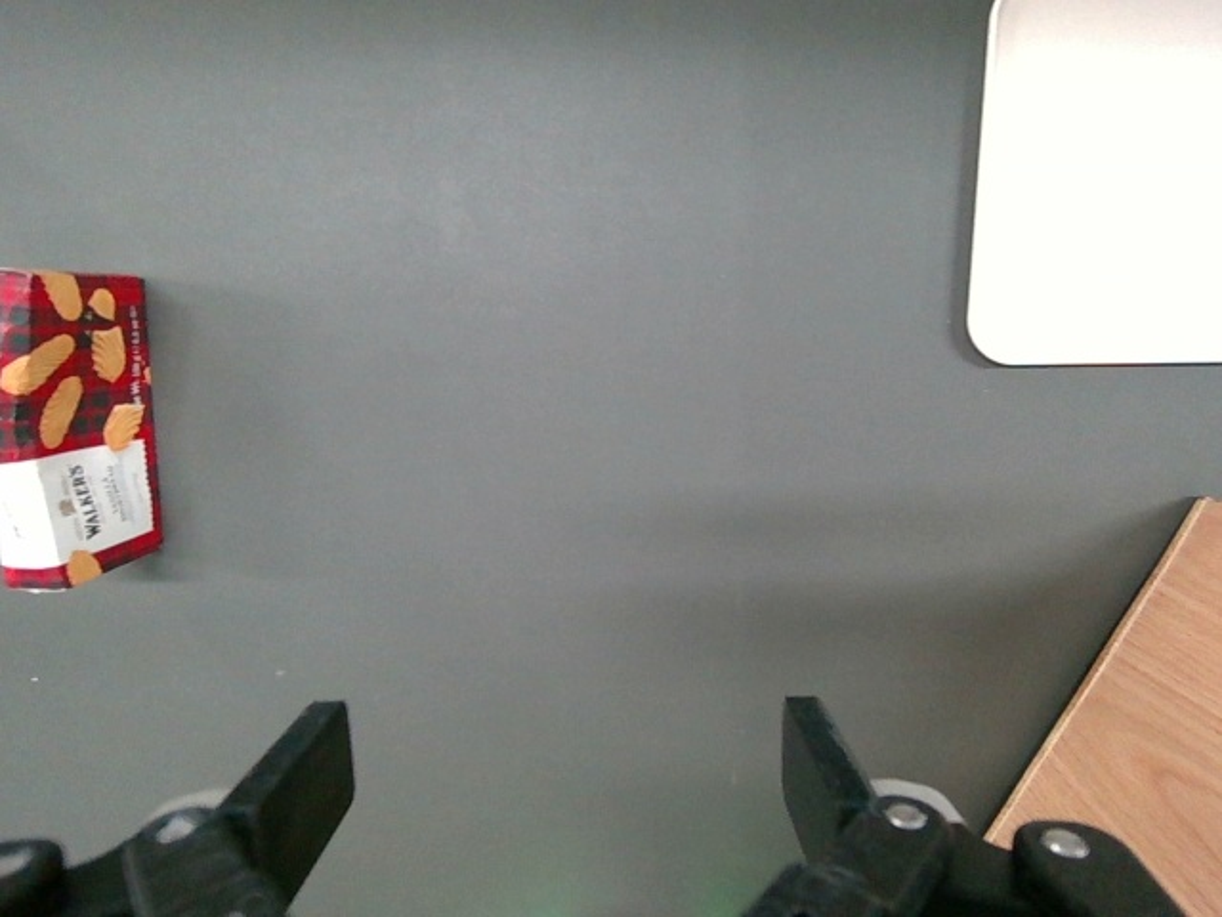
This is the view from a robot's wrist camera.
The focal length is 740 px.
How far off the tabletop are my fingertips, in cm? 41.1
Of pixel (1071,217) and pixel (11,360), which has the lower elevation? pixel (1071,217)
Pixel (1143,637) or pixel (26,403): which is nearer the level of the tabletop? pixel (1143,637)
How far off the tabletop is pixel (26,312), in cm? 10.2
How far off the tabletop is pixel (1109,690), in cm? 5.7
